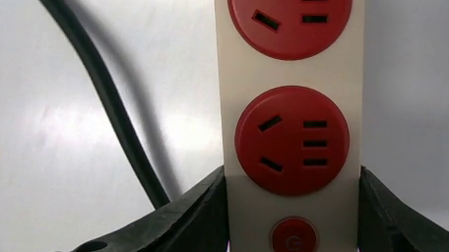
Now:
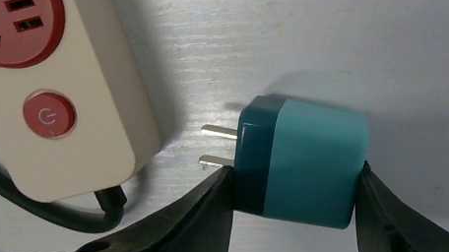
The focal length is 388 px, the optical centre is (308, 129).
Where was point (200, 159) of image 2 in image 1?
out of view
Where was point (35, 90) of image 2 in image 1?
out of view
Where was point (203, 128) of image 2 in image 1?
out of view
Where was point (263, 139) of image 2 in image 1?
out of view
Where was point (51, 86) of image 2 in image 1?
out of view
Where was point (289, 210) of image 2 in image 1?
out of view
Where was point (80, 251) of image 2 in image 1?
on the gripper
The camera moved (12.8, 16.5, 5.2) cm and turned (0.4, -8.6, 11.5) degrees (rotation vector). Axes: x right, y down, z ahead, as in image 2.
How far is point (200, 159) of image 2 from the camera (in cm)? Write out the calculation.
Match in image 1: out of view, so can't triangulate
Depth ≈ 16.5 cm
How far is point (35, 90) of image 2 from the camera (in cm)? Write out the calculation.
Match in image 1: out of view, so can't triangulate
Depth ≈ 12.8 cm
